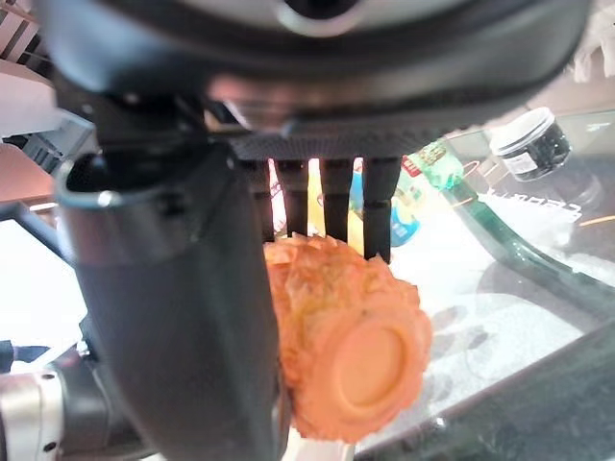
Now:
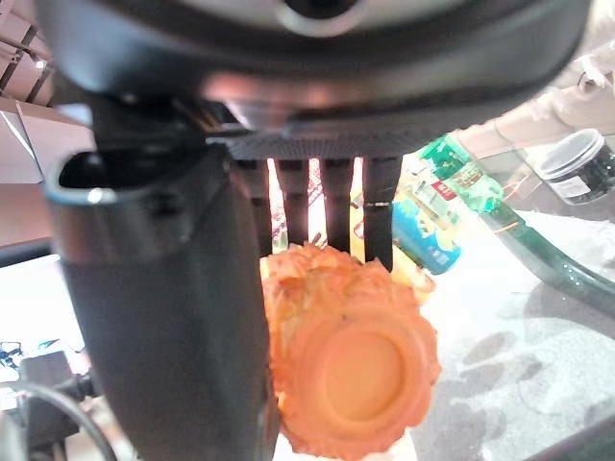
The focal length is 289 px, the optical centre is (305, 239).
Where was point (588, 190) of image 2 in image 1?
[535, 167]
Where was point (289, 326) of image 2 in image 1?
moved
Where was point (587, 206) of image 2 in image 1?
[534, 183]
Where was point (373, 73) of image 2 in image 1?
on the gripper
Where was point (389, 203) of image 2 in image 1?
on the gripper
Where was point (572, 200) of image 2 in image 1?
[521, 176]
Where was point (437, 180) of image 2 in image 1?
hidden
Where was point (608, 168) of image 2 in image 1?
[555, 146]
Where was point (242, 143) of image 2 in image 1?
on the gripper
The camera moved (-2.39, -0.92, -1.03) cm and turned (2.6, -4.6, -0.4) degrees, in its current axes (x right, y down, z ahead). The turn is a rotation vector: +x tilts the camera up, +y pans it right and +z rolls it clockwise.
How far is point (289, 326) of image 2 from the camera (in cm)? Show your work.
Same point in image 1: it moved, so can't triangulate
Depth by eye ≈ 8.5 cm
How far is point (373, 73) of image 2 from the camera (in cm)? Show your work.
Same point in image 1: it moves with the camera, so can't triangulate
Depth by eye ≈ 4.9 cm
